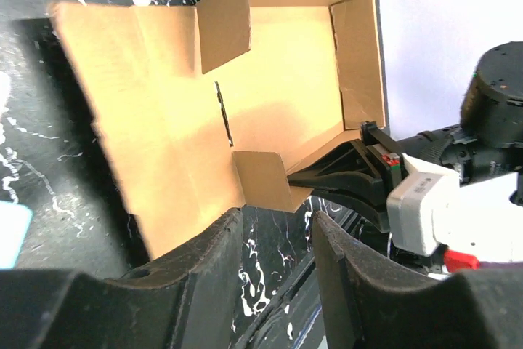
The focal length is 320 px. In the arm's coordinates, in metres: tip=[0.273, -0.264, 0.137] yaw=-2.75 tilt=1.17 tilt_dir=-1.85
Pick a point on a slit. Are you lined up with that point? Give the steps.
Slit: at (219, 96)
Where the gripper would land if lowered straight down: (132, 196)
Offset right in the picture ≈ 0.083 m
Offset up in the picture ≈ 0.081 m
Picture right, in the arm's axes = (cos(yaw), sin(yaw)) = (cos(-2.75), sin(-2.75)) = (-0.924, -0.382)
Picture up, in the arm's axes = (-sin(yaw), cos(yaw)) = (0.382, -0.924)
Move = offset right × picture right + offset up × picture up = 0.083 × (-0.924, -0.382) + 0.081 × (0.382, -0.924) = (-0.046, -0.107) m
Goal = tip + move = (0.273, -0.264) + (-0.046, -0.107) = (0.227, -0.371) m
Distance to move = √((-0.046)² + (-0.107)²) = 0.116 m
Lined up (within 0.02 m)? 0.116 ≥ 0.02, so no
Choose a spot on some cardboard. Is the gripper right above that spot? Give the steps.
Cardboard: at (285, 52)
Where the gripper would land if lowered straight down: (132, 196)
Offset right in the picture ≈ 0.186 m
Offset up in the picture ≈ 0.147 m
Picture right, in the arm's axes = (cos(yaw), sin(yaw)) = (cos(-2.75), sin(-2.75)) = (-0.924, -0.382)
Picture up, in the arm's axes = (-sin(yaw), cos(yaw)) = (0.382, -0.924)
Move = offset right × picture right + offset up × picture up = 0.186 × (-0.924, -0.382) + 0.147 × (0.382, -0.924) = (-0.116, -0.207) m
Goal = tip + move = (0.273, -0.264) + (-0.116, -0.207) = (0.157, -0.471) m
Distance to move = √((-0.116)² + (-0.207)²) = 0.237 m
Lined up (within 0.02 m)? 0.237 ≥ 0.02, so no
